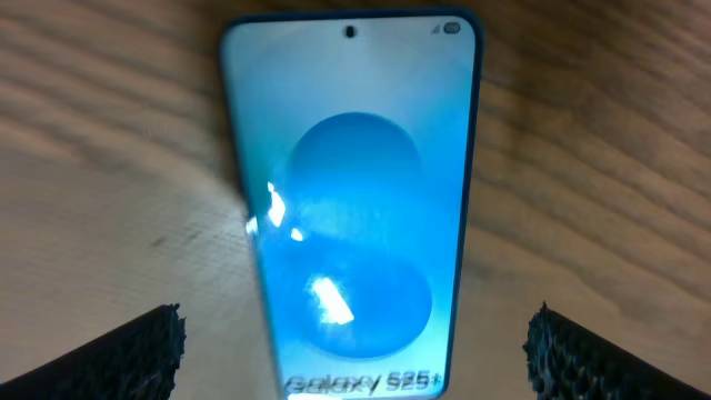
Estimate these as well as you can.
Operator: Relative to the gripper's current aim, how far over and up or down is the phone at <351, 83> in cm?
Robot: That's 0.1 centimetres left and 5.6 centimetres up.
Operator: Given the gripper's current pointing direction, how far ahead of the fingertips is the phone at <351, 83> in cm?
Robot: That'd be 4.1 centimetres.
